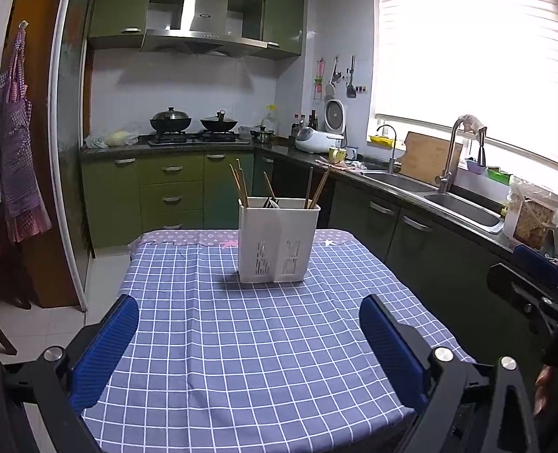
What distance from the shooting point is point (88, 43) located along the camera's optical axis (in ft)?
4.031

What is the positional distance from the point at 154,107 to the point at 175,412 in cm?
227.7

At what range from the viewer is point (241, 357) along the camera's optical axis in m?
0.346

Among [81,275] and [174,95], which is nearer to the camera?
[81,275]

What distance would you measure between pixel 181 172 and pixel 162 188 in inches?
6.80

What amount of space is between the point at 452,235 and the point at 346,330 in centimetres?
65.2

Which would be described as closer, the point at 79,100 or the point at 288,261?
the point at 288,261

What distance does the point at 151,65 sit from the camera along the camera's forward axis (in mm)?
1770

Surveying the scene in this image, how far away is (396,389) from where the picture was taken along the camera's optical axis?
7.4 cm

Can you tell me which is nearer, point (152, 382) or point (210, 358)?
point (152, 382)

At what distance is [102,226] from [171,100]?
1200 millimetres

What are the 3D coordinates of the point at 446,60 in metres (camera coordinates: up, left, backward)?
(0.960, -1.033, -1.138)

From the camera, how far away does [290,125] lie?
2334 millimetres

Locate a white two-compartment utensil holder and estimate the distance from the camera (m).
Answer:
[278, 240], 0.490 m

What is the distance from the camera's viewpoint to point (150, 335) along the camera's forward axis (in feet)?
1.155

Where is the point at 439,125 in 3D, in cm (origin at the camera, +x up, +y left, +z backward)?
(58.7, -97.3, -131.8)

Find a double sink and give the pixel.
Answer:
[439, 198]

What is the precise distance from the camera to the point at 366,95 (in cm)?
167.9

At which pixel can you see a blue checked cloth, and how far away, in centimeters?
(251, 344), 37.3 centimeters

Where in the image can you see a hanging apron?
(16, 156)

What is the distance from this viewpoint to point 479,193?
3.715ft
